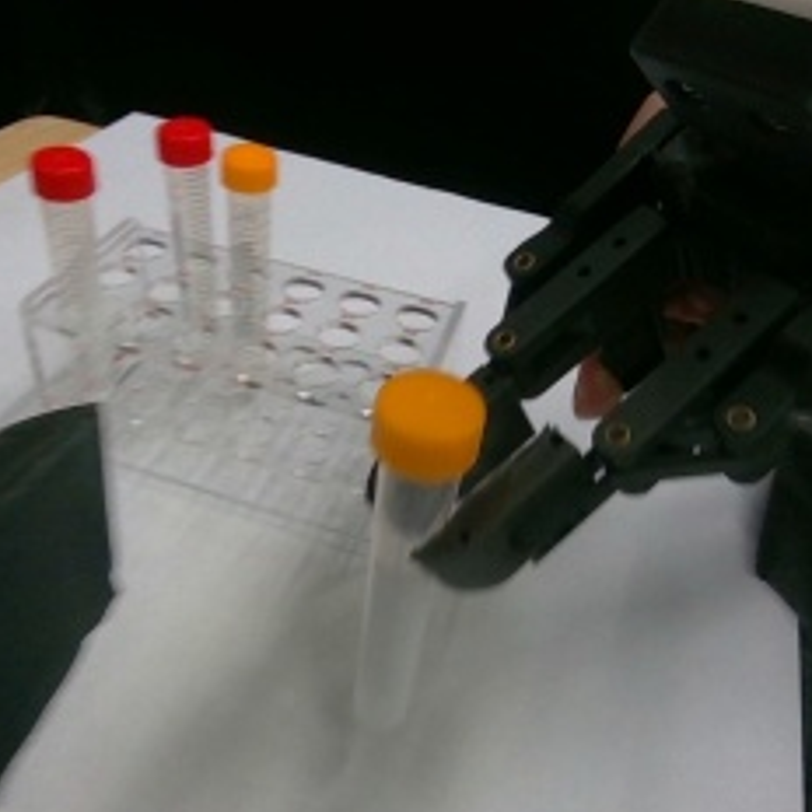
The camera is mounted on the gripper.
As for the red cap at (61,166) and the orange cap at (428,404), the farther away is the red cap.
To grasp the orange cap at (428,404), the gripper must open about 19 millimeters.
